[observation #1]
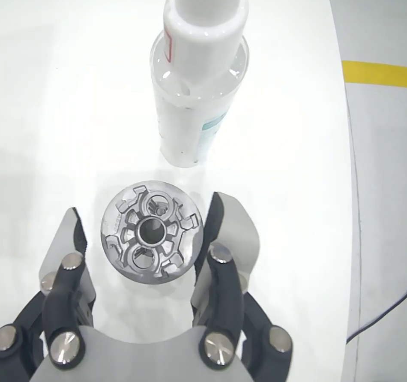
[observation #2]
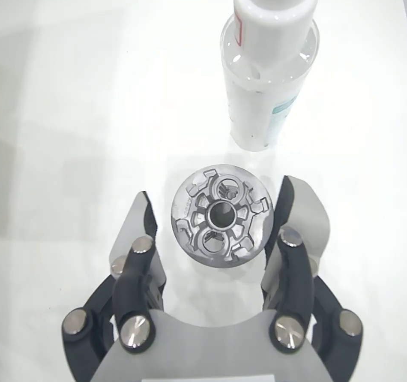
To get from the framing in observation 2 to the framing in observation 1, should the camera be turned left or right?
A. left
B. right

B.

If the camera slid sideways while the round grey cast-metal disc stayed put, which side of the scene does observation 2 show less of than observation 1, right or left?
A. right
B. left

A.

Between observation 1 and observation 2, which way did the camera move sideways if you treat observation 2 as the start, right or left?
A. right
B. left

A.

